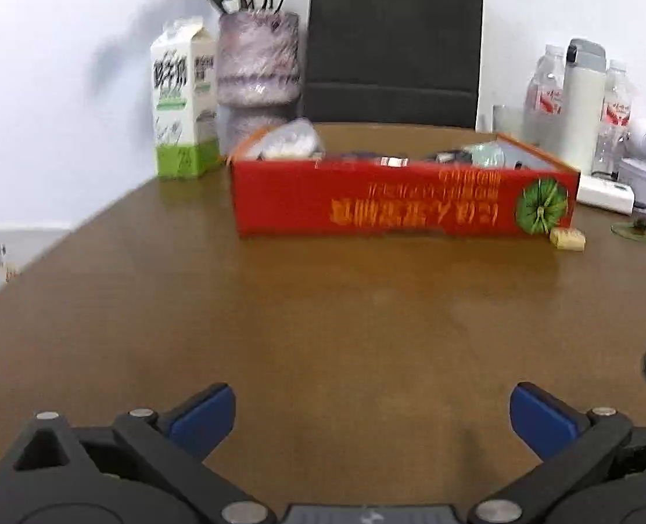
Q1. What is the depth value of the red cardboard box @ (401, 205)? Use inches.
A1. 14.9 in.

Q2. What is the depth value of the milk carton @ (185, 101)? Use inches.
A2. 22.1 in.

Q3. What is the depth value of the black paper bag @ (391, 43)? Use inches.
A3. 22.3 in.

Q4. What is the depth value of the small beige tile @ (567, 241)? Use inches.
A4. 14.5 in.

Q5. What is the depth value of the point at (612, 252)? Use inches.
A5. 14.5 in.

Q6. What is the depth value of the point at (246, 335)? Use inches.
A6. 10.2 in.

